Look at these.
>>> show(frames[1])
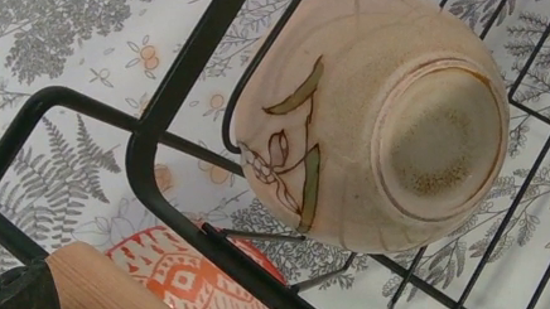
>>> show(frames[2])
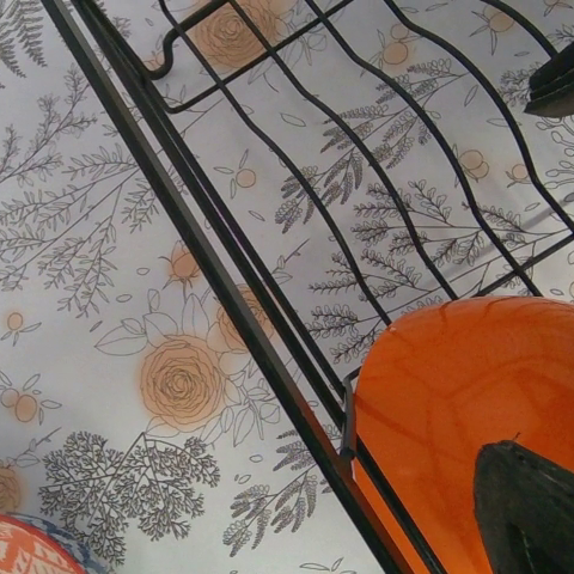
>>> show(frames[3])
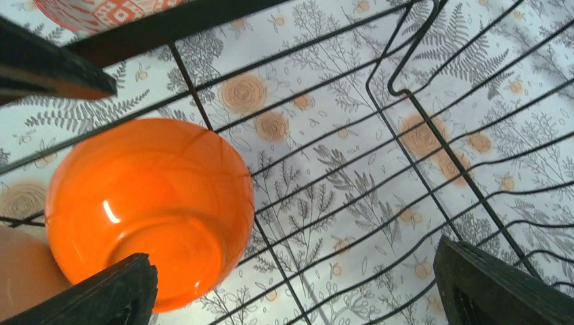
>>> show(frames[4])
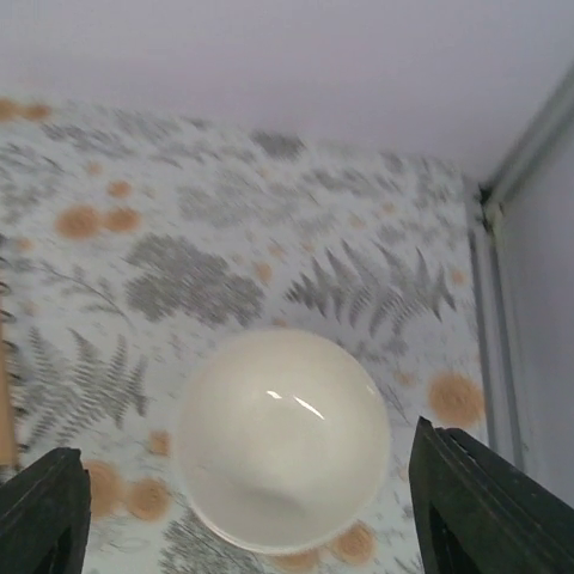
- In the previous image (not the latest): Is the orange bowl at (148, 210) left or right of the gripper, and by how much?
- 6cm left
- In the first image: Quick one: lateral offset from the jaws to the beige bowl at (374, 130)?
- 2cm right
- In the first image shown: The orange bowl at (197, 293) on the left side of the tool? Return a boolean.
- True
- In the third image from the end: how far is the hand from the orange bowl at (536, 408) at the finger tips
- 8cm
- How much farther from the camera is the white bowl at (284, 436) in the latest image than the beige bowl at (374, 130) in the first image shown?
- 13cm
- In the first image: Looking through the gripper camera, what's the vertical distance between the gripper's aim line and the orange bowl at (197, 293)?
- 14cm down
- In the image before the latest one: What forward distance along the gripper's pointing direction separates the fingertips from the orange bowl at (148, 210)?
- 3cm
